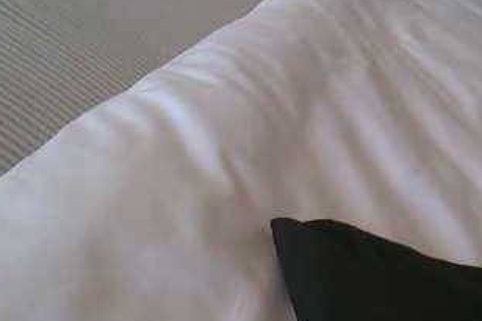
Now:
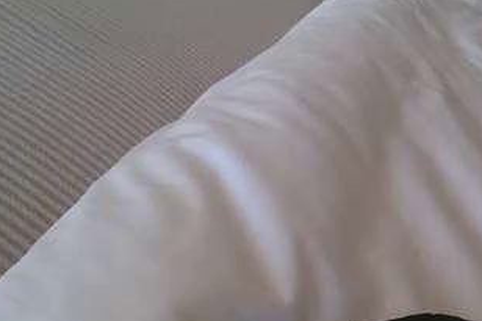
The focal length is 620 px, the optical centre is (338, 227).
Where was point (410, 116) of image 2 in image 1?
[335, 85]
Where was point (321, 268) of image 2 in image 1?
[244, 185]
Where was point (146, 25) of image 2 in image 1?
[110, 9]
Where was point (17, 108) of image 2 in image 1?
out of view
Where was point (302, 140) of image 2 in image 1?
[237, 95]
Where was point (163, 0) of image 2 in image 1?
out of view
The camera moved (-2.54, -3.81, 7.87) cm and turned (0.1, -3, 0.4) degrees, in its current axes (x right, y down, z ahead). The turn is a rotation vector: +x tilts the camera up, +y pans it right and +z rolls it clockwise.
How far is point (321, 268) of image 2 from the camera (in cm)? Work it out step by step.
Match in image 1: (244, 185)
Lens distortion: small
With the camera's turn undone = (244, 185) rotated by (-0.1, 3, -0.4) degrees = (277, 187)
Disparity in y = 187 - 268 = -81 px
Pixels from centre = 187 - 227 = -40 px
Depth = (focal length * move down - pixels from centre * move ahead) / disparity = (620 * (-3.81) - (-40) * 7.87) / (-81) = (-2362.2 - (-314.8)) / (-81) = -2047.4 / (-81) = 25.3 cm
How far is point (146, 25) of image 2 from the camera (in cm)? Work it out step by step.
Match in image 1: (110, 9)
Lens distortion: small
With the camera's turn undone = (110, 9) rotated by (-0.1, 3, -0.4) degrees = (145, 15)
Disparity in y = 15 - 25 = -10 px
Pixels from centre = 15 - 227 = -212 px
Depth = (focal length * move down - pixels from centre * move ahead) / disparity = (620 * (-3.81) - (-212) * 7.87) / (-10) = (-2362.2 - (-1668.44)) / (-10) = -693.76 / (-10) = 69.4 cm
